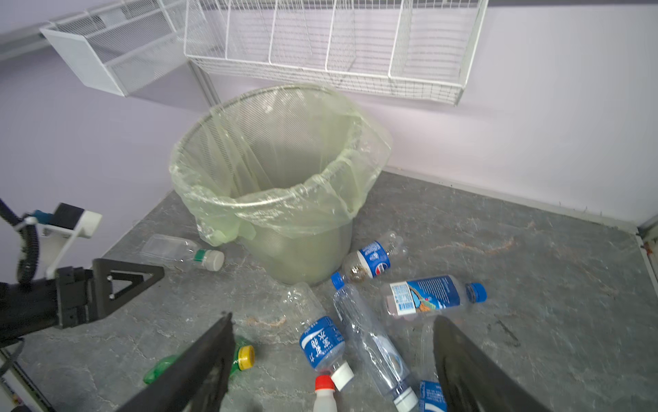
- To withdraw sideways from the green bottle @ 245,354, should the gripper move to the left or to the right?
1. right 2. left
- 1.
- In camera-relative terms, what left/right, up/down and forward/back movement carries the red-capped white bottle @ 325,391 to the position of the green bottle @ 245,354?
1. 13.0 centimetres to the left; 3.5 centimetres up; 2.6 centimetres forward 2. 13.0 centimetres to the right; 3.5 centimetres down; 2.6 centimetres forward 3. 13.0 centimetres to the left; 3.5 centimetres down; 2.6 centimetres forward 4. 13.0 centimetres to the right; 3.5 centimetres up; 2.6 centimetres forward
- 1.
